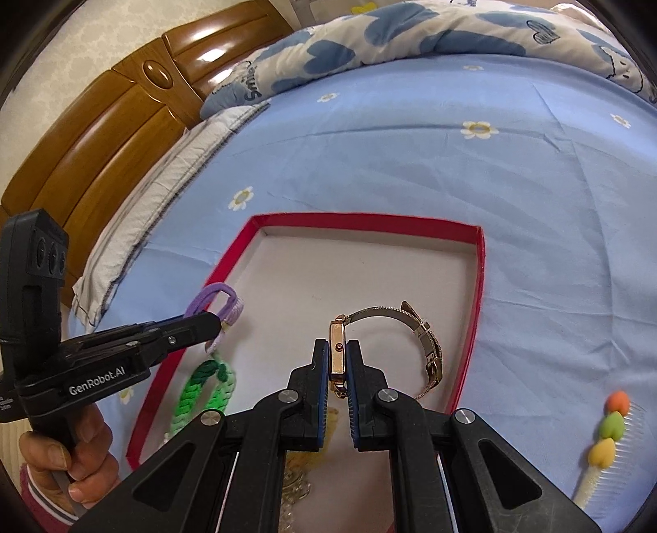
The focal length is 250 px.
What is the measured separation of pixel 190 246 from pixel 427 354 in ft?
1.092

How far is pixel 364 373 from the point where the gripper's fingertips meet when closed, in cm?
3.6

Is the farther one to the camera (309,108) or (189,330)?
(309,108)

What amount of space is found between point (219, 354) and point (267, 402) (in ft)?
0.415

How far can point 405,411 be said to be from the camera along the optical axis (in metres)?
0.071

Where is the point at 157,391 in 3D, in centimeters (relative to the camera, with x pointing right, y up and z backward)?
(-16.0, -10.0, -17.2)

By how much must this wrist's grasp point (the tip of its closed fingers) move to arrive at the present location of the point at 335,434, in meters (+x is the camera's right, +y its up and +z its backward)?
(0.000, -0.054, -0.001)

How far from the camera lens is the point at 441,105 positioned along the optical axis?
10.68 inches

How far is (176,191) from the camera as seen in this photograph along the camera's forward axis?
1.556 feet

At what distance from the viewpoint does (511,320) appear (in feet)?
0.415

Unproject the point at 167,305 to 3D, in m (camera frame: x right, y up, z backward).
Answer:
(-0.211, -0.030, -0.270)

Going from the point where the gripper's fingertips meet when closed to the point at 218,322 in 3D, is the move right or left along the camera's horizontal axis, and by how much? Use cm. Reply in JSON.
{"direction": "left", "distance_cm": 8.2}

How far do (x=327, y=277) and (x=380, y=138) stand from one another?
20.2 centimetres

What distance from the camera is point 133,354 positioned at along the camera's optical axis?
0.295ft

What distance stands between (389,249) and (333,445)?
0.142 meters

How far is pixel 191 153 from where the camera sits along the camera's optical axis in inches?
19.63

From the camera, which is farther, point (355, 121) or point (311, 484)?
point (355, 121)

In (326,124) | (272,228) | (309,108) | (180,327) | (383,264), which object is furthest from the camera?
(309,108)

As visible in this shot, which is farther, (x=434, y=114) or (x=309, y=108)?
(x=309, y=108)

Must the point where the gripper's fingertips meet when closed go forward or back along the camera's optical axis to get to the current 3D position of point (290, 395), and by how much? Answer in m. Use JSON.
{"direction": "back", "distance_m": 0.051}

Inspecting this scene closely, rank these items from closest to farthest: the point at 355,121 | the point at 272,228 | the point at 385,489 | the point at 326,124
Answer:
the point at 385,489, the point at 272,228, the point at 355,121, the point at 326,124

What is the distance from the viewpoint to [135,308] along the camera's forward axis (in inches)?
12.10

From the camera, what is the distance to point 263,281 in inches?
8.73

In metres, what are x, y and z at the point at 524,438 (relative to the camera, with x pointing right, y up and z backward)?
(0.104, -0.086, -0.088)

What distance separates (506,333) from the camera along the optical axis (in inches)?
4.90

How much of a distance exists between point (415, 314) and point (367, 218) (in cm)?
8.1

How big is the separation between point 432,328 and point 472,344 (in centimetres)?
3.9
